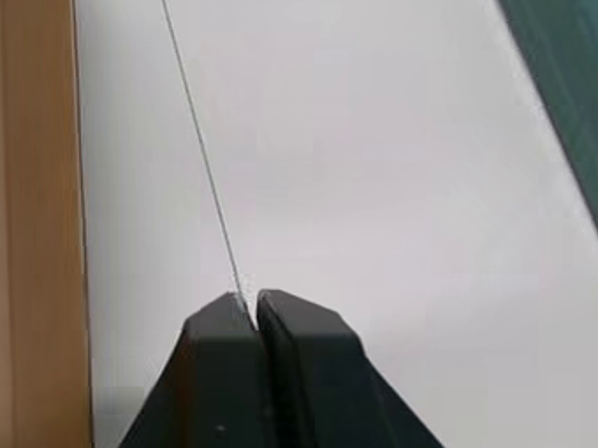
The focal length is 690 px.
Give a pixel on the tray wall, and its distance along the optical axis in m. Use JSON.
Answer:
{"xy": [32, 174], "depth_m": 0.160}

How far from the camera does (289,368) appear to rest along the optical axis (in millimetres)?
73

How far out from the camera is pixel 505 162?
304mm

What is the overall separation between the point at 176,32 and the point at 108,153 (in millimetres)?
55

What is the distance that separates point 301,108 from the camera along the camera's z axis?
0.818ft

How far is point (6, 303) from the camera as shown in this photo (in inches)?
6.46

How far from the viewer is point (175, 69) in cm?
22.4

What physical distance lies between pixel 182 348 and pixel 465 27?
0.28 meters

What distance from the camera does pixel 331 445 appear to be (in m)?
0.06

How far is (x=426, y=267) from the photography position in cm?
25.6

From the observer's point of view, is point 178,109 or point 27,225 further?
point 178,109

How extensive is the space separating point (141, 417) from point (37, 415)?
86 millimetres

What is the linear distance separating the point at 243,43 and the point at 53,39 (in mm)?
96

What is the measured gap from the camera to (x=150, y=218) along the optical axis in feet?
0.66

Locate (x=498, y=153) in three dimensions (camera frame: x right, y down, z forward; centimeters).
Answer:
(8.2, -2.9, 30.4)

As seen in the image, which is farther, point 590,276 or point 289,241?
point 590,276

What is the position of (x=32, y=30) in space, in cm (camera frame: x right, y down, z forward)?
(-6.8, -4.9, 16.9)

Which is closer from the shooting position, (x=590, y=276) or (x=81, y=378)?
(x=81, y=378)
